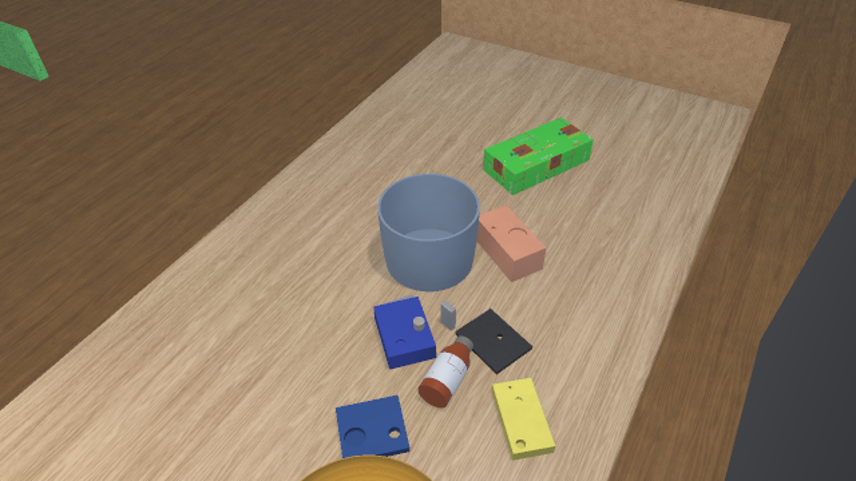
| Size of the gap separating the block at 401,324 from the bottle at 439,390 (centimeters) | 1.0 |
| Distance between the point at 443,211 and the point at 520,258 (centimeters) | 18.6 |
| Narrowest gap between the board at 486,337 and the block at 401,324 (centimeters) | 4.4 |
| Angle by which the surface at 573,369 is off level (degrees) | 0 |
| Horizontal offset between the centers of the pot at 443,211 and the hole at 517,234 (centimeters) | 16.0 |
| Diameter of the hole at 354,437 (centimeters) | 3.2 |
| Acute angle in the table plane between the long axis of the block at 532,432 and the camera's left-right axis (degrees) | 79 |
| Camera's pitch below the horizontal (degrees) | 45 |
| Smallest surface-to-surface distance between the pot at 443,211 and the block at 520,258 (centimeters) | 1.6 |
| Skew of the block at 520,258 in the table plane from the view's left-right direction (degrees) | 62 |
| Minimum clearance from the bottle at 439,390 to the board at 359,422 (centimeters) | 3.1 |
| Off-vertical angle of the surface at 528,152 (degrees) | 90 |
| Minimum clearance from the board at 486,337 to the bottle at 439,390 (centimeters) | 0.9 |
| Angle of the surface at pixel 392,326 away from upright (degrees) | 90 |
